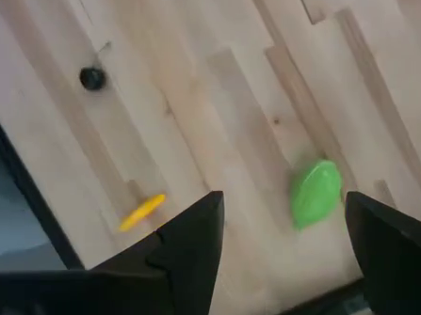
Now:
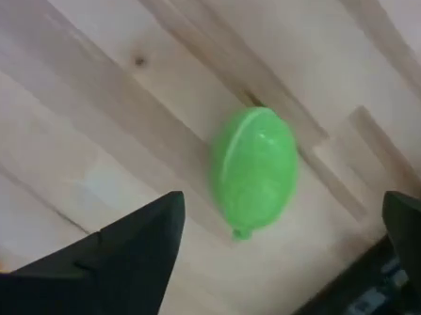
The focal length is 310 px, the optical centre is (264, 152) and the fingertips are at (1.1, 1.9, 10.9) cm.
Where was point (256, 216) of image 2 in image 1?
[310, 216]
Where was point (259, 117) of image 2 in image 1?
[326, 165]
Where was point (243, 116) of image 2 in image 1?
[318, 163]
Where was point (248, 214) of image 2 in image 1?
[306, 213]
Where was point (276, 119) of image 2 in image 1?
[334, 169]
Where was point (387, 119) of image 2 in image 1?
[397, 193]
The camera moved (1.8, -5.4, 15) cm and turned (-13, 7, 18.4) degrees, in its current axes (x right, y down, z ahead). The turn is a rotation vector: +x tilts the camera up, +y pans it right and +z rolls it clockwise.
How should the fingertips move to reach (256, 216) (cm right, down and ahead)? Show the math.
Same point in image 1: (310, 216)
Lens distortion: small
With the camera's turn undone = (310, 216) rotated by (13, -7, -18.4) degrees = (278, 134)
Shift in y = 134 - 216 = -82 px
Pixels from centre = 134 - 152 = -18 px
Depth = (focal length × move down - pixels from centre × move ahead) / shift = (310 × (-5.4) - (-18) × 15) / (-82) = (-1674 - (-270)) / (-82) = -1404 / (-82) = 17.1 cm
Right of the camera = (x - centre x) × depth / focal length = (256 - 264) × 17.1 / 310 = -0.4 cm
Down from the camera = (y - centre y) × depth / focal length = (216 - 152) × 17.1 / 310 = 3.5 cm
Offset = (right, down, depth) - fingertips = (-0.4, 3.5, 17.1) - (1.1, 1.9, 10.9) = (-1.5, 1.6, 6.2) cm
Would closing now pinch that exact spot? no
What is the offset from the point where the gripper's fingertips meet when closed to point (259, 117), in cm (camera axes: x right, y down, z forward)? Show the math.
Same point in image 1: (326, 165)
Lens distortion: small
With the camera's turn undone = (326, 165) rotated by (13, -7, -18.4) degrees = (278, 81)
Shift in y = 81 - 117 = -36 px
Pixels from centre = 81 - 152 = -71 px
Depth = (focal length × move down - pixels from centre × move ahead) / shift = (310 × (-5.4) - (-71) × 15) / (-36) = (-1674 - (-1065)) / (-36) = -609 / (-36) = 16.9 cm
Right of the camera = (x - centre x) × depth / focal length = (259 - 264) × 16.9 / 310 = -0.3 cm
Down from the camera = (y - centre y) × depth / focal length = (117 - 152) × 16.9 / 310 = -1.9 cm
Offset = (right, down, depth) - fingertips = (-0.3, -1.9, 16.9) - (1.1, 1.9, 10.9) = (-1.4, -3.8, 6.0) cm
Would closing now pinch that exact spot? no
